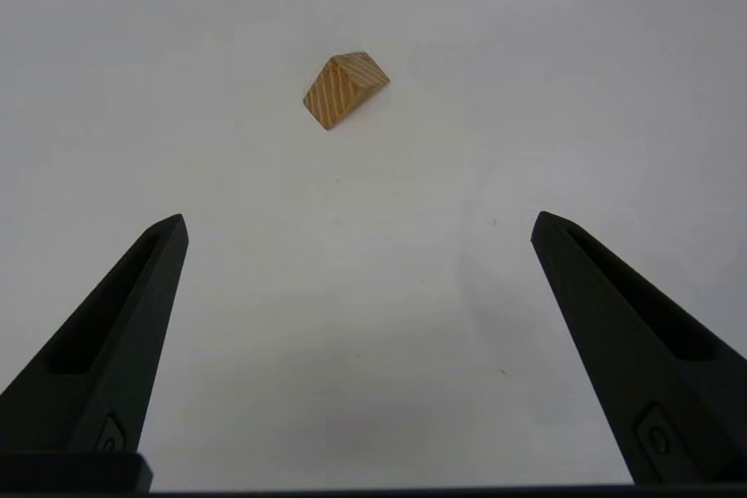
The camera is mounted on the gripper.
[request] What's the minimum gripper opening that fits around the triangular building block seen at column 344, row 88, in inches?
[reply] roughly 1.1 in
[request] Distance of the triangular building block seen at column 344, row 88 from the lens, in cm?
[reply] 24.9 cm or so.
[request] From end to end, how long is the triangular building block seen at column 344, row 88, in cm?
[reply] Roughly 4.7 cm.
